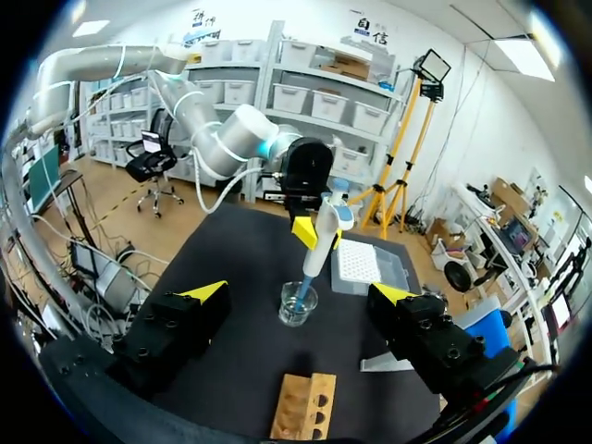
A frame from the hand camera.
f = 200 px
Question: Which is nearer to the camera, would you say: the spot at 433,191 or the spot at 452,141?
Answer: spot at 452,141

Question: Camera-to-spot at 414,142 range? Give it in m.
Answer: 1.82

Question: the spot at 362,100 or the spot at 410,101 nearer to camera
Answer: spot at 410,101

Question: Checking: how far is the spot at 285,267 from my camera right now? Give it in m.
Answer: 0.48

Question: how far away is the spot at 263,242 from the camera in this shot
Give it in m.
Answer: 0.53

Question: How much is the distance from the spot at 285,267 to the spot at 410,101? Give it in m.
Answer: 1.55

